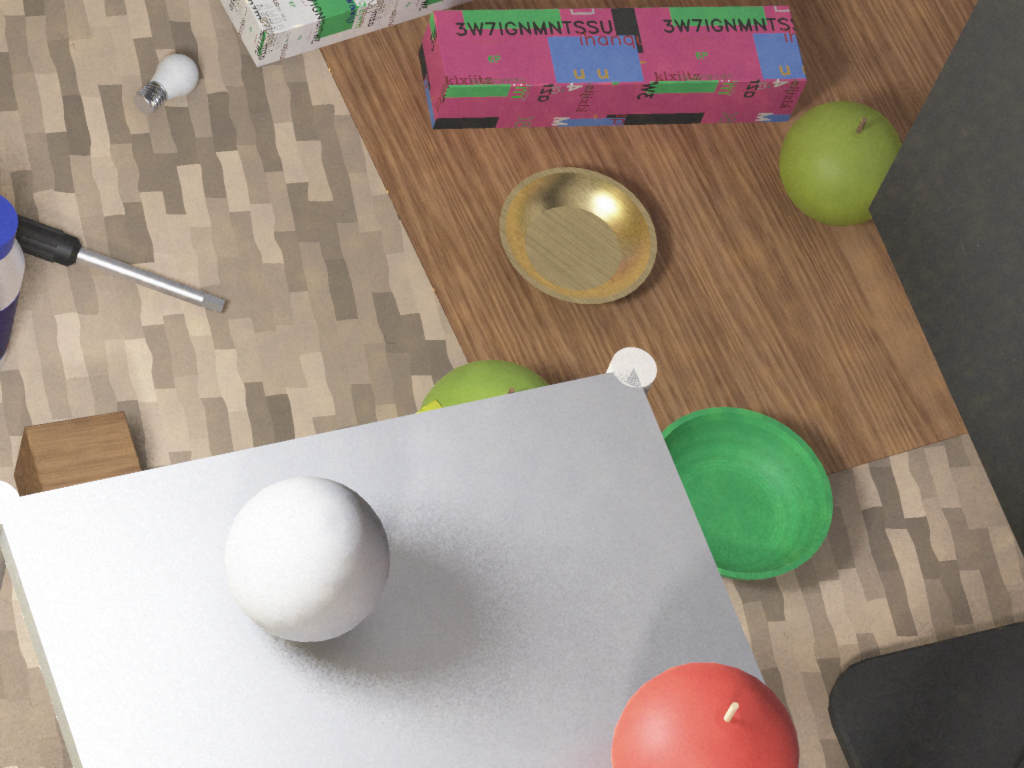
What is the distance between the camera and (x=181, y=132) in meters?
1.941

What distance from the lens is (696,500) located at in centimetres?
189.2

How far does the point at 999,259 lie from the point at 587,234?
9.58 inches

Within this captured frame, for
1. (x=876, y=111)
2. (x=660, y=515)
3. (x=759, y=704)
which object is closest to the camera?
(x=759, y=704)

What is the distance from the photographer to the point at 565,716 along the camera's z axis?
145.7cm

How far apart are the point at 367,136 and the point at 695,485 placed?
0.235 m

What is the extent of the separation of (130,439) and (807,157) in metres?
0.371

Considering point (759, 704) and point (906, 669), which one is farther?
point (906, 669)

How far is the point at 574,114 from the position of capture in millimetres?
1980

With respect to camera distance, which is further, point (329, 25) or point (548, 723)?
point (329, 25)

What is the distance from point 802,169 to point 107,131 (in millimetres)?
331

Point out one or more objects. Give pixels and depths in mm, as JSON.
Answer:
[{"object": "bowl", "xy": [578, 235], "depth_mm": 1953}, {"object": "box", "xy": [610, 66], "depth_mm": 1966}]

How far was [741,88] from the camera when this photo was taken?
1.985m

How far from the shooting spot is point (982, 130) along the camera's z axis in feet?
5.840

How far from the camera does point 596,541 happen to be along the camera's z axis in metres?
1.496

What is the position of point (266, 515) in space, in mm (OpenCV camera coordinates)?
(-85, 45, 1413)

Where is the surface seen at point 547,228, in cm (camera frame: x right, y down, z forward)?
(1.7, -7.4, 195.1)

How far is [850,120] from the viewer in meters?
1.958
